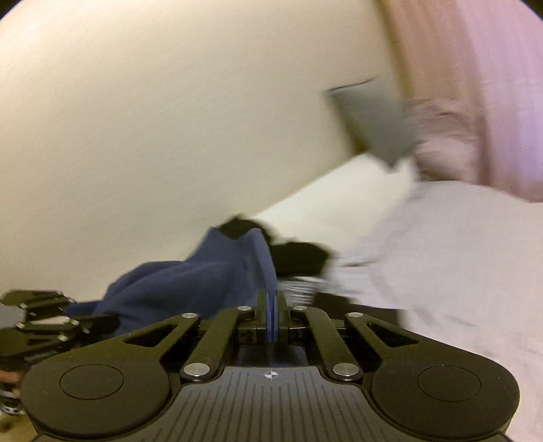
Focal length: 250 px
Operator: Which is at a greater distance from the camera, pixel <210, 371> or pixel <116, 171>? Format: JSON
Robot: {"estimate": "pixel <116, 171>"}
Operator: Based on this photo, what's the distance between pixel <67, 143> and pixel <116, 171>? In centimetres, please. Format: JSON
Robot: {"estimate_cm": 17}
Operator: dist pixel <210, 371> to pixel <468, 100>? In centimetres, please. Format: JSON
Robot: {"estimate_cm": 187}
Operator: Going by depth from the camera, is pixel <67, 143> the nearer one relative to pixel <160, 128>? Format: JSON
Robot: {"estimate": true}
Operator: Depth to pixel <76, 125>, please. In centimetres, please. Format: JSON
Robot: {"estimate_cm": 45}
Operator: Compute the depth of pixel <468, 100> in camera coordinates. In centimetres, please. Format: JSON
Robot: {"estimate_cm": 108}
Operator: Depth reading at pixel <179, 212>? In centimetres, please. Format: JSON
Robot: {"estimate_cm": 68}
